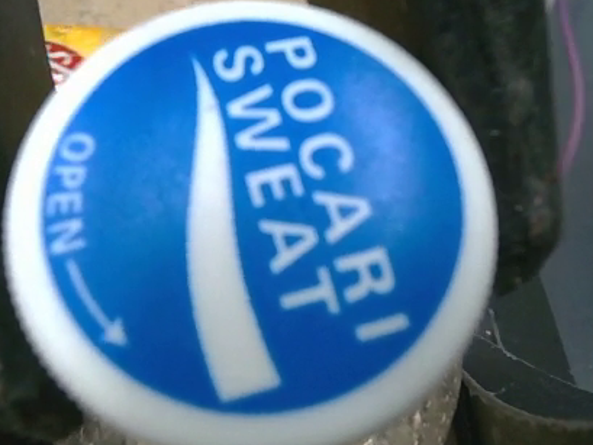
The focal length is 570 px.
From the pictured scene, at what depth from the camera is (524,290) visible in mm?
448

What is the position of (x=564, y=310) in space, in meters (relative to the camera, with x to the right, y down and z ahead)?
(0.210, 0.069, 0.444)

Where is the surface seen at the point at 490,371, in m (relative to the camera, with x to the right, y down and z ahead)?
(0.028, 0.022, 0.083)

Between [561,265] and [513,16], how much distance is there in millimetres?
478

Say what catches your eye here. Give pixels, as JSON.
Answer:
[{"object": "blue-faced white cap", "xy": [247, 228]}]

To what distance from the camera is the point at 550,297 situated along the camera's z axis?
17.60 inches

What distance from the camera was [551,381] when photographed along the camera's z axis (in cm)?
8.2

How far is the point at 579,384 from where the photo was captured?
0.414m

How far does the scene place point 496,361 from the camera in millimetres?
89

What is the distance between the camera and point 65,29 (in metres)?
0.492

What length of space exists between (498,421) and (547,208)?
1.15 inches

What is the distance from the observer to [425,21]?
1.49 inches

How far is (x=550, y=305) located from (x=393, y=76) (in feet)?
1.485

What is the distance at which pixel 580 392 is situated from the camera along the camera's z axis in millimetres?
76
